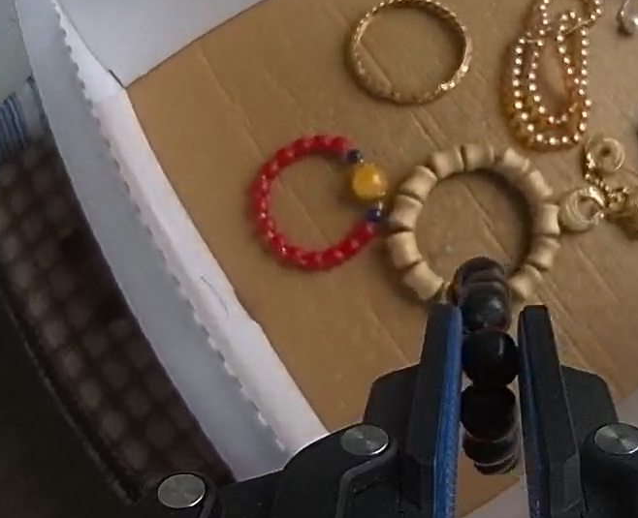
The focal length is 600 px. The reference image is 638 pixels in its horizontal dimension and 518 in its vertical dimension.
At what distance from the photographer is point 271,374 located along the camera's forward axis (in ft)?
0.877

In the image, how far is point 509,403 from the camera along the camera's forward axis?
11.3 centimetres

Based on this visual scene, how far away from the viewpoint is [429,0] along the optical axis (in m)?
0.307

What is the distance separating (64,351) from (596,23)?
0.351 m

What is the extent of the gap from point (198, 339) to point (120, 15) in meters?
0.165

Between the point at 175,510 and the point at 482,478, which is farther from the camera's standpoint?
the point at 482,478

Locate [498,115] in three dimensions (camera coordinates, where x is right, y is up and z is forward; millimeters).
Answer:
(93, 75, 297)

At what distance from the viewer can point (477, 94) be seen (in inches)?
11.82

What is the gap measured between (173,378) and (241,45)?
197 mm

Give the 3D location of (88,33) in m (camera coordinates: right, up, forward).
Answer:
(-0.116, 0.101, 0.260)

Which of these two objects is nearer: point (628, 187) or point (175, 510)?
point (175, 510)

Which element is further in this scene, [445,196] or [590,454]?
[445,196]

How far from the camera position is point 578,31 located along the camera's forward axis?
29.9 centimetres

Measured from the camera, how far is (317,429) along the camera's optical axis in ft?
0.890

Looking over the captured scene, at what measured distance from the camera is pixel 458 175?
0.293m

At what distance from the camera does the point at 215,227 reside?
30.0cm

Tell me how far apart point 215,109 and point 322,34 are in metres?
0.071

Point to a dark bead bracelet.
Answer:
(490, 383)
